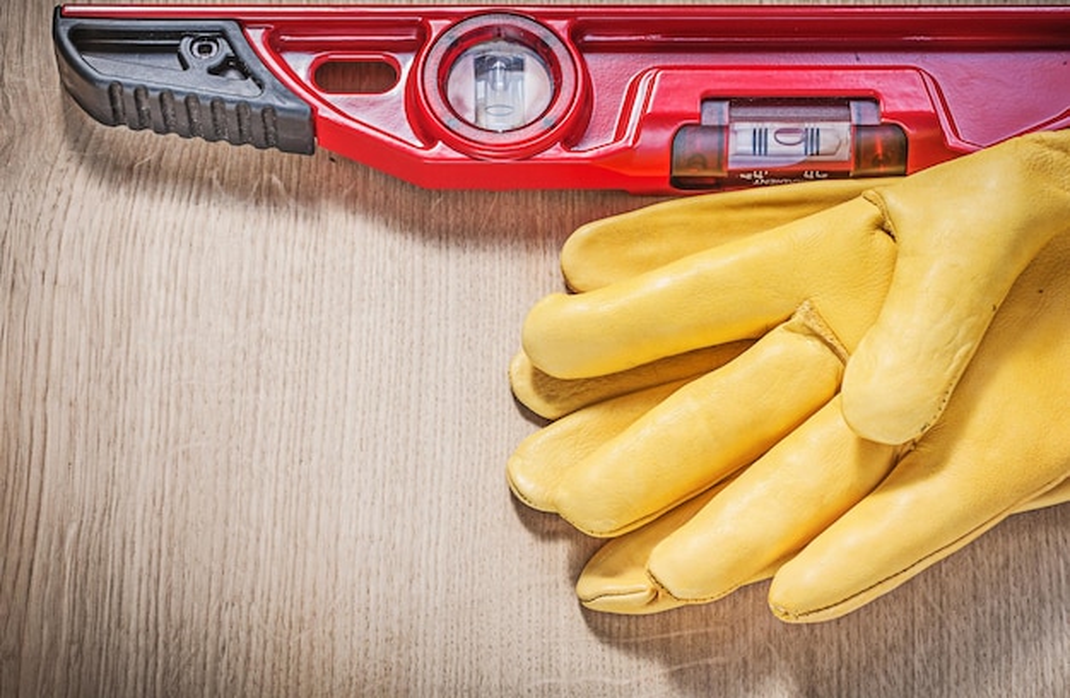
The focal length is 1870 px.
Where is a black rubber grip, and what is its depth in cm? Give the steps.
Position in the image: (180, 82)
Endpoints: (57, 45), (310, 120)
Size in pixels = √((310 − 57)² + (120 − 45)²) = 264 px
Physical size ≈ 8.6 cm
Distance = focal length × physical size / size in pixels = 1870 × 8.6 / 264 = 60.9 cm
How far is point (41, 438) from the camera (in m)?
0.609
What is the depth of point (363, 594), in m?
0.603
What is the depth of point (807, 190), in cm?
59.4
